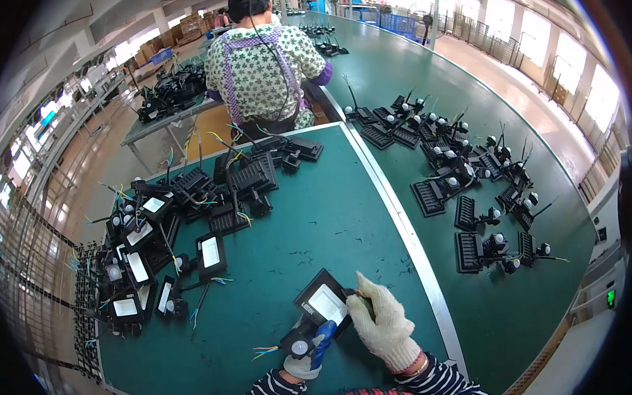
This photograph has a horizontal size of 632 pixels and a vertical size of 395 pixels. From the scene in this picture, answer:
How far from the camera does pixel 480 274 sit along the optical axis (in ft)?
1.315

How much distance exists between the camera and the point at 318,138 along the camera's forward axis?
66.9 cm

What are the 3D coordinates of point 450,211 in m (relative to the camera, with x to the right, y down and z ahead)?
(0.377, 0.038, 0.509)

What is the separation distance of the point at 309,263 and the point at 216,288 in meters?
0.223

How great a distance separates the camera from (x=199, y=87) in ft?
3.367

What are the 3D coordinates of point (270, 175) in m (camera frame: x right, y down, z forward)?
(-0.117, -0.059, 0.547)

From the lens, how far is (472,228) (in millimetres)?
452

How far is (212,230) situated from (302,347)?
0.356m

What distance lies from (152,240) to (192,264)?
14.5 centimetres

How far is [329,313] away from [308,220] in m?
0.240

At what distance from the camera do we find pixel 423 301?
372 mm

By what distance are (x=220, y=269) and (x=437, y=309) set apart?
1.601 ft

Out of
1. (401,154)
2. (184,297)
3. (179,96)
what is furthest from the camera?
(179,96)

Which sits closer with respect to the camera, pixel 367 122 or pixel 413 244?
pixel 413 244

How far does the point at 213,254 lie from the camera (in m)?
0.438

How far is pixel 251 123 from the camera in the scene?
800 millimetres

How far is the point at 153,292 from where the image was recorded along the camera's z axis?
1.304 feet

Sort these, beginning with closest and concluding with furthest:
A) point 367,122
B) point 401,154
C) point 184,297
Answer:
1. point 184,297
2. point 401,154
3. point 367,122

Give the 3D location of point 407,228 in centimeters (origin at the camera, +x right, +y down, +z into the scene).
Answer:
(22.3, 7.5, 48.2)

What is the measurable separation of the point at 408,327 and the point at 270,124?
2.496ft

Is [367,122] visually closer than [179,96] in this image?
Yes

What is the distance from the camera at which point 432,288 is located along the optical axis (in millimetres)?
388
